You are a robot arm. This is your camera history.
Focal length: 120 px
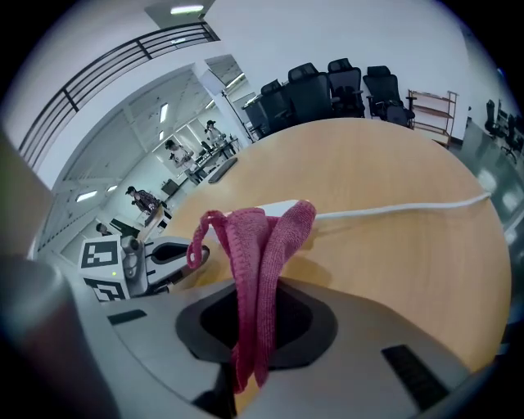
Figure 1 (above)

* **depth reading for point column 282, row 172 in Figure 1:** 318 millimeters
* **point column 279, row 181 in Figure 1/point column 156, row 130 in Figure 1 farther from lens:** point column 156, row 130 in Figure 1
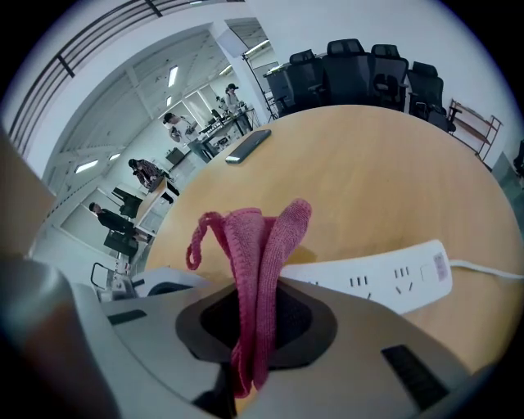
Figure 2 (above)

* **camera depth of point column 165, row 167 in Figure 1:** 4841 millimeters
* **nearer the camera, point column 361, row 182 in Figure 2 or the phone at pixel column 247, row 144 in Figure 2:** point column 361, row 182 in Figure 2
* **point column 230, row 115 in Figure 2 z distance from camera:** 2036 millimeters
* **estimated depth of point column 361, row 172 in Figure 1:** 198 millimeters
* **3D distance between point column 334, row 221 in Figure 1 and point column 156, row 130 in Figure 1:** 5908 millimeters
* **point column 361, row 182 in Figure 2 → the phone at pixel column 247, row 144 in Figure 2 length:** 344 millimeters
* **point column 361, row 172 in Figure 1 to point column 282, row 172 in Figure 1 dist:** 186 millimeters
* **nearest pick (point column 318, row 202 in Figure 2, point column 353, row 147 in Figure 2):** point column 318, row 202 in Figure 2
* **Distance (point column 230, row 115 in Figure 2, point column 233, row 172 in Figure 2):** 2579 millimeters
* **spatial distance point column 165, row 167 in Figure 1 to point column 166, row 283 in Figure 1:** 6832 millimeters
